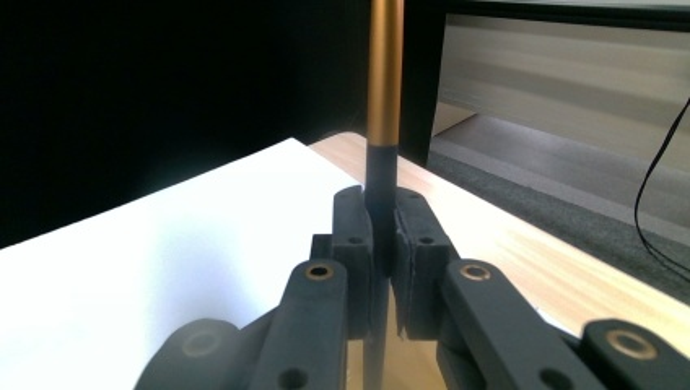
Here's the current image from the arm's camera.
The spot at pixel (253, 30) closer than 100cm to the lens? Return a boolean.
True
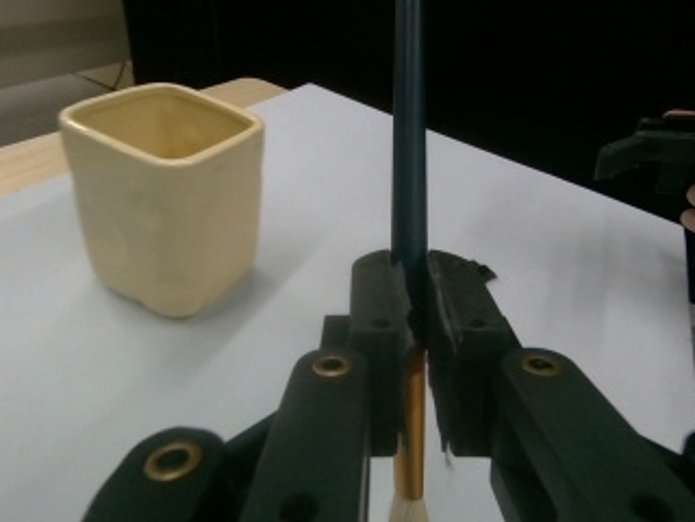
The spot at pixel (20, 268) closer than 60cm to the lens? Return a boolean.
True
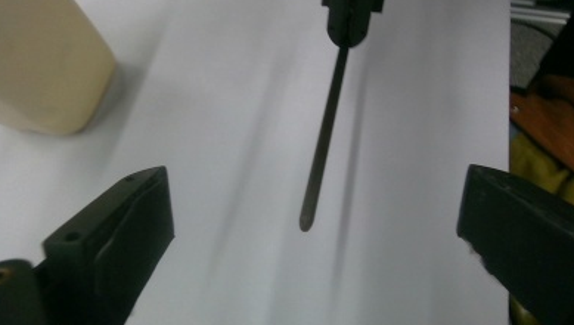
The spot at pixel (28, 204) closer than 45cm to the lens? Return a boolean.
True
